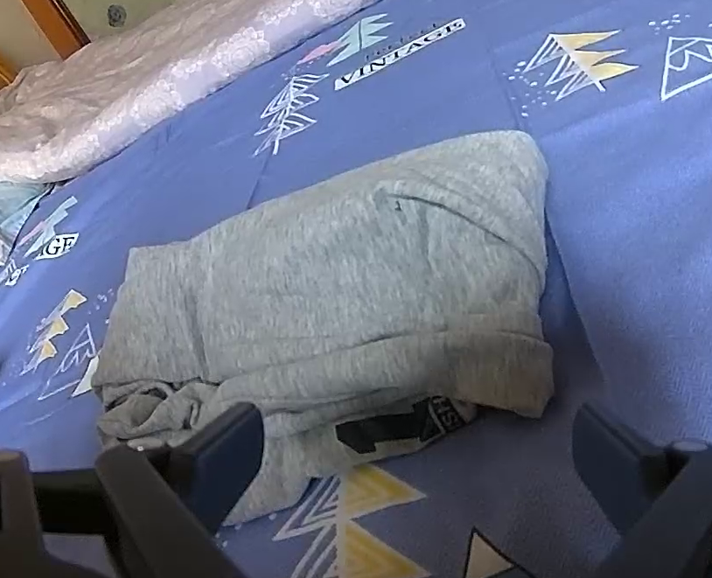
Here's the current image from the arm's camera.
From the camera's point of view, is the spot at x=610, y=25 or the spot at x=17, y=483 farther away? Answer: spot at x=610, y=25
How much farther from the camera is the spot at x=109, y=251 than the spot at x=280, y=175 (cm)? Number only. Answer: 12.6
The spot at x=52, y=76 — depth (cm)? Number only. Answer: 173.2
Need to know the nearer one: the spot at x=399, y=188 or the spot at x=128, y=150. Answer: spot at x=399, y=188
